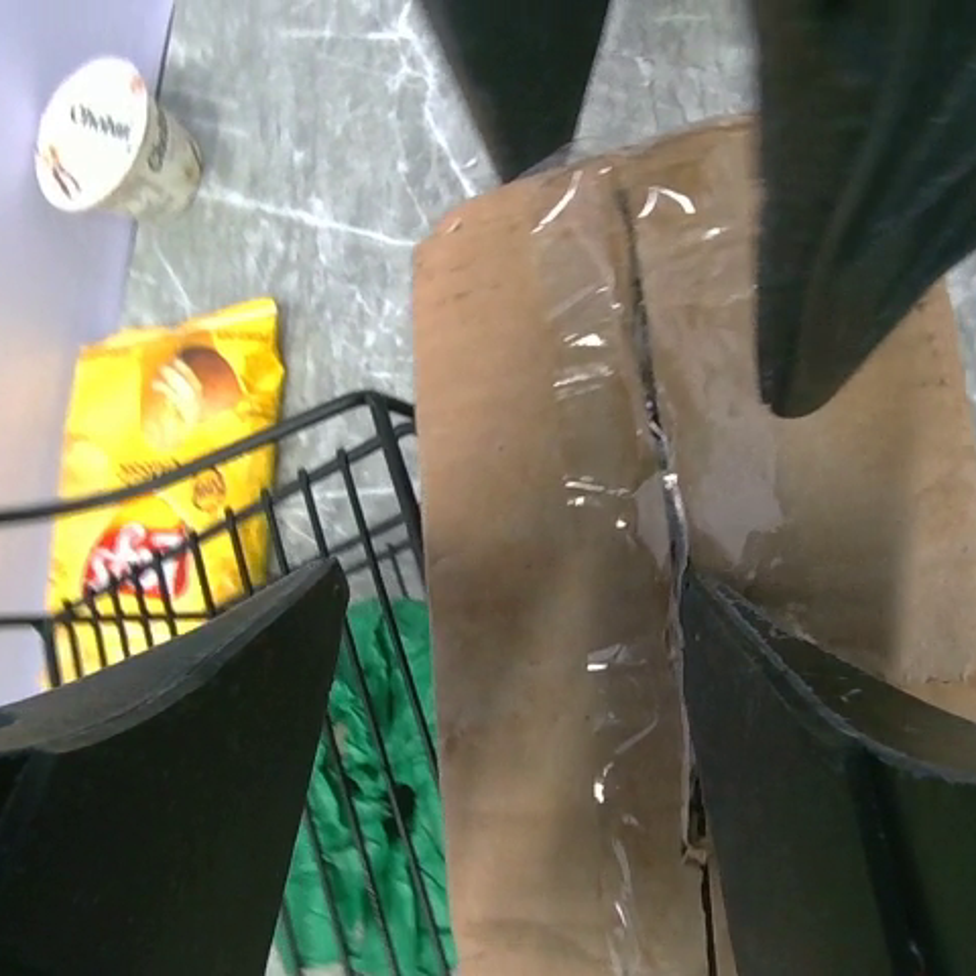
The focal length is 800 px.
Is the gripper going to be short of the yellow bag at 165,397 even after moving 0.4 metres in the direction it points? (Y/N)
N
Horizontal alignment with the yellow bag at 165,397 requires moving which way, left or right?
left
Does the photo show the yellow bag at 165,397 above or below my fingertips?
above
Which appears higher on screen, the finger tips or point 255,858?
the finger tips
